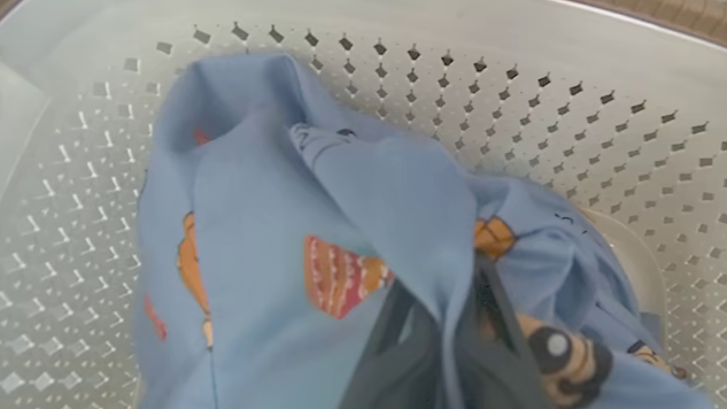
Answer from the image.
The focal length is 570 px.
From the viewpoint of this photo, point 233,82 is 198 mm away.
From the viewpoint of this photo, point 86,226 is 232 mm away.
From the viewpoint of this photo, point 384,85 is 218 mm away.
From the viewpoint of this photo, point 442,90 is 214 mm away.
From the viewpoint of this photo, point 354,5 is 182 mm away.
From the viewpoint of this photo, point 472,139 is 243 mm away.
